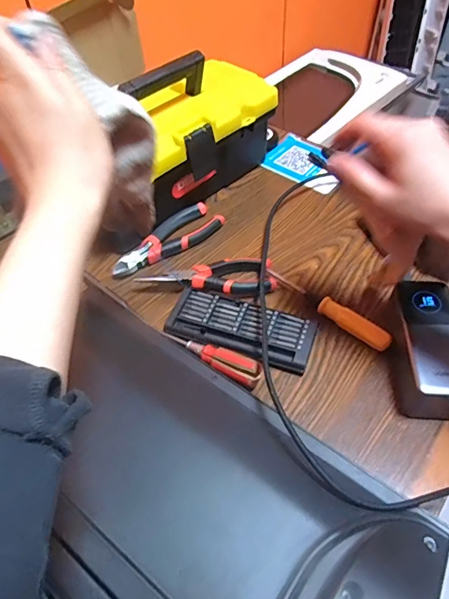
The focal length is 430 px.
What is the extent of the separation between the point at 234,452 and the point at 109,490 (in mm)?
103

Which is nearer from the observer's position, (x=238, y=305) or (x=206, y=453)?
(x=206, y=453)

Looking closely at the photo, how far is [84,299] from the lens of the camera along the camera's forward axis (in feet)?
1.58

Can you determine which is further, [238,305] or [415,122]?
[238,305]

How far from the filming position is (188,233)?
55.0 centimetres

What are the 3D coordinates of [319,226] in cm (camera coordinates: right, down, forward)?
(12.4, -9.5, 56.8)

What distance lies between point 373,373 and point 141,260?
0.963 ft

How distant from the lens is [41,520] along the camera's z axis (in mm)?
172

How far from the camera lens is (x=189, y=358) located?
1.442 feet

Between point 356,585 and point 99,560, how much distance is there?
0.18m

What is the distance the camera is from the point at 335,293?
19.83 inches

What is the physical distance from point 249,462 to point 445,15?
4.260 feet

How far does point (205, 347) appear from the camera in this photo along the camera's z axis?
0.44 m

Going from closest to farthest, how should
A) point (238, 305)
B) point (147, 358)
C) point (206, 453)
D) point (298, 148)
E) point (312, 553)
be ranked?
1. point (312, 553)
2. point (206, 453)
3. point (147, 358)
4. point (238, 305)
5. point (298, 148)

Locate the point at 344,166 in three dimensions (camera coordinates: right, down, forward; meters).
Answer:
(0.094, -0.104, 0.340)

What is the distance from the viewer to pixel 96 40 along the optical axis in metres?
0.66

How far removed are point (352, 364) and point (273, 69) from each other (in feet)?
2.96

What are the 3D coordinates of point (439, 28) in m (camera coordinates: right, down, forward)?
(0.572, -0.723, 1.158)

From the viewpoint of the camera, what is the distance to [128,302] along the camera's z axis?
498 millimetres

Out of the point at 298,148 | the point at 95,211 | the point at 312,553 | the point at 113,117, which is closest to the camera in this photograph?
the point at 95,211

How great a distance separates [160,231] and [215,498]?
0.33 meters

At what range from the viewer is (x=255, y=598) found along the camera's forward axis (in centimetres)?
30.1
